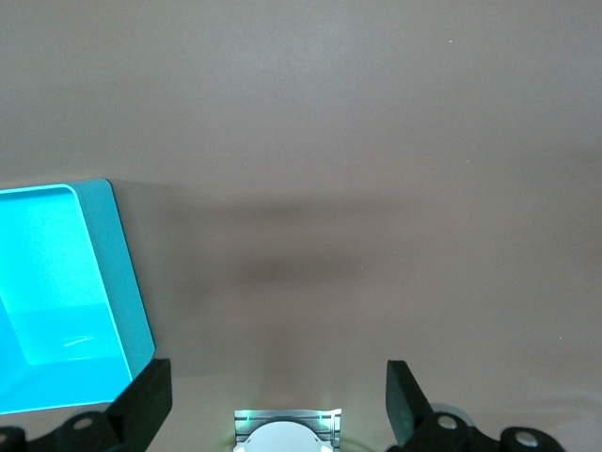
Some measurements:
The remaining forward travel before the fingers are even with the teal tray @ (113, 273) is 340 mm.
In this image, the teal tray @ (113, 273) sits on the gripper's left.
